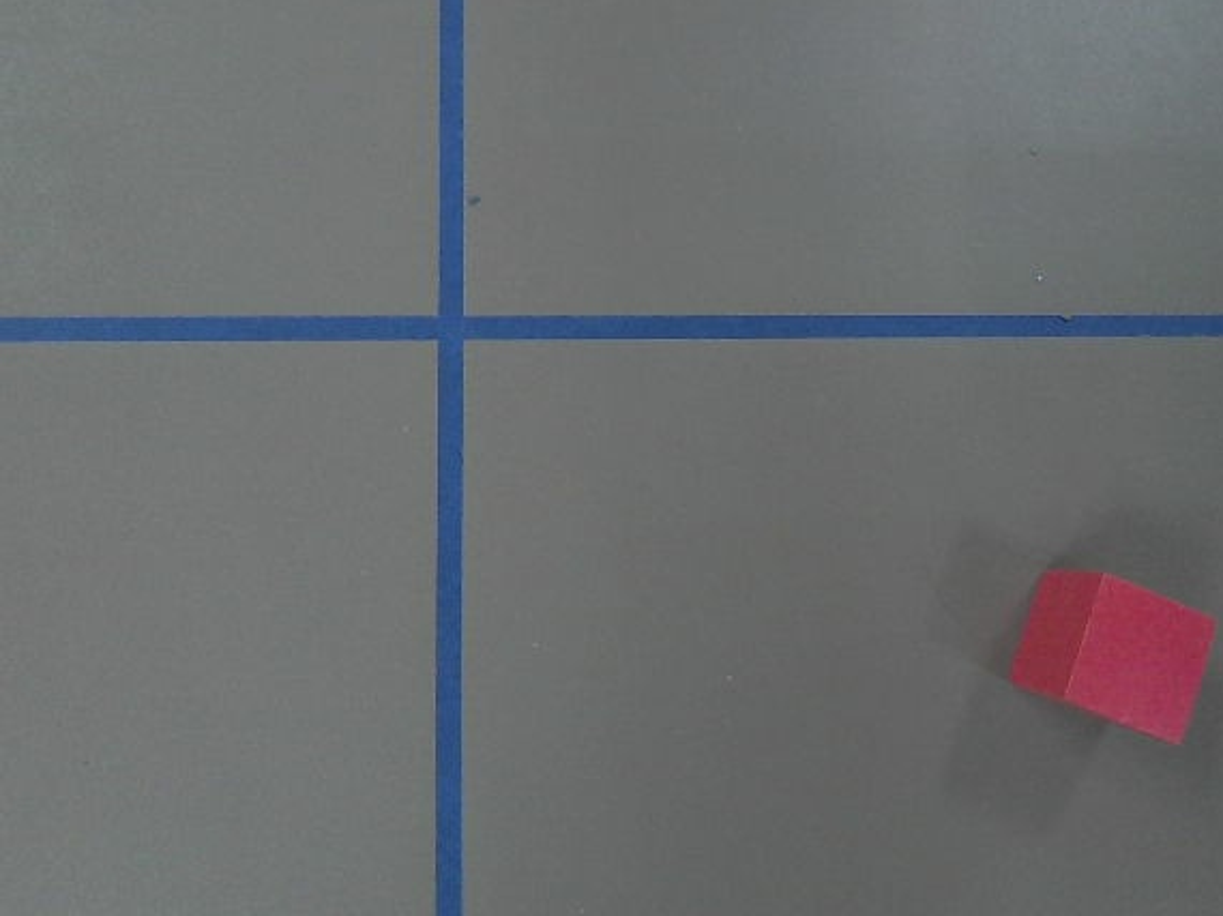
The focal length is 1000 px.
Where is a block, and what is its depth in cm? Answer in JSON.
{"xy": [1112, 648], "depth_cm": 38.2}
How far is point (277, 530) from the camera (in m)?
0.400
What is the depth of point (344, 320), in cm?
41.3
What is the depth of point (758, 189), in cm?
44.0
